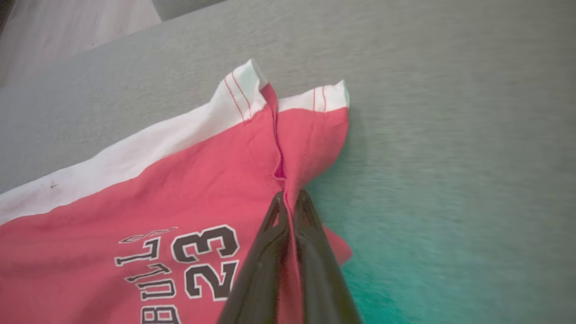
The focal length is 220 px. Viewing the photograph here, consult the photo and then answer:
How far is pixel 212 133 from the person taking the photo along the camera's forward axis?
5.28 inches

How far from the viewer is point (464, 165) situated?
99 millimetres

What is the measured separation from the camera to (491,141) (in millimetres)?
97

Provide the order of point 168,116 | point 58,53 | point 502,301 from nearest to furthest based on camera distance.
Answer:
point 502,301
point 168,116
point 58,53

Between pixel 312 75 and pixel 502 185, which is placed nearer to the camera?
pixel 502 185

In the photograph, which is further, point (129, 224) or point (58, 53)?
point (58, 53)

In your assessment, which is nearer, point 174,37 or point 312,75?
point 312,75

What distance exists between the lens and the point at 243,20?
0.17 m

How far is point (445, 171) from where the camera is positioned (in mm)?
100

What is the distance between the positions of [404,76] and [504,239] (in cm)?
8.9

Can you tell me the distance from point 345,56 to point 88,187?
0.19 m

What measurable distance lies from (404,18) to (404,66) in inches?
1.36

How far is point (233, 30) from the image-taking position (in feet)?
0.55

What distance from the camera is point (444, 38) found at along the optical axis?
4.51 inches

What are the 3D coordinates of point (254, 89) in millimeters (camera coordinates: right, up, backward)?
(-19, 52, -128)

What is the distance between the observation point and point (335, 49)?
133 millimetres

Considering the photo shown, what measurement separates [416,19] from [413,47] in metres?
0.02

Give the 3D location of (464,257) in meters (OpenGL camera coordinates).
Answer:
(0.075, -0.033, -0.092)

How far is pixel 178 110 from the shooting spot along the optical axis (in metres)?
0.16

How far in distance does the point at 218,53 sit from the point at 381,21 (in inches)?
4.44

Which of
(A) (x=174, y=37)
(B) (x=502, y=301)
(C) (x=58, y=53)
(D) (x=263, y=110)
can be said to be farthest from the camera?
(C) (x=58, y=53)

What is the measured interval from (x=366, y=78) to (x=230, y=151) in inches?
3.41

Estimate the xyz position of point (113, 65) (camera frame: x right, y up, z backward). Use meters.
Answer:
(-0.172, 0.112, -0.210)
